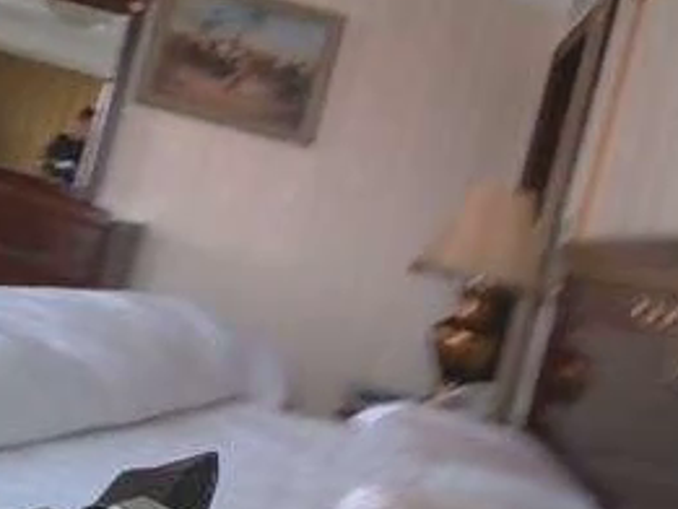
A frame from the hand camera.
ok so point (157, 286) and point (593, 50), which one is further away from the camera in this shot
Point (157, 286)
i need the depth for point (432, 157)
About 447 centimetres
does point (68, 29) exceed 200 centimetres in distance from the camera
Yes
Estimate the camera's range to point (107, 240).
About 404 centimetres
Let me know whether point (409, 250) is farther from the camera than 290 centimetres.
Yes
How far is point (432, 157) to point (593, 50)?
About 119 centimetres
